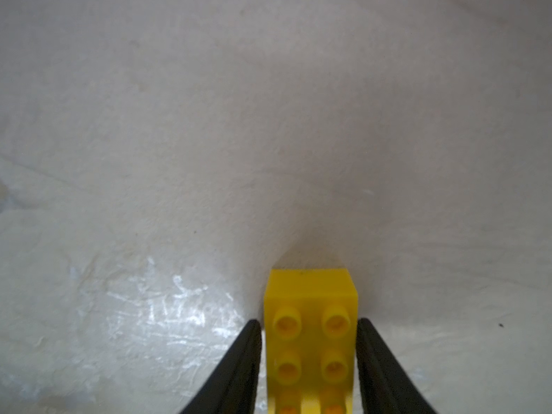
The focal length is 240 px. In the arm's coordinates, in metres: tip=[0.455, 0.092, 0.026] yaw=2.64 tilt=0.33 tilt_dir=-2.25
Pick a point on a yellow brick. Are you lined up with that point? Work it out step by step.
Yellow brick: pixel (311, 289)
Where the gripper would land: (309, 336)
Offset right in the picture ≈ 0.000 m
Offset up in the picture ≈ 0.023 m
Picture right, in the arm's axes = (cos(yaw), sin(yaw)) = (cos(2.64), sin(2.64)) = (-0.877, 0.481)
Picture up, in the arm's axes = (-sin(yaw), cos(yaw)) = (-0.481, -0.877)
Move = offset right × picture right + offset up × picture up = 0.000 × (-0.877, 0.481) + 0.023 × (-0.481, -0.877) = (-0.011, -0.020) m
New position = tip + move = (0.455, 0.092) + (-0.011, -0.020) = (0.444, 0.072) m
Distance to move = √((-0.011)² + (-0.020)²) = 0.023 m
Lined up (within 0.02 m)? 0.023 ≥ 0.02, so no
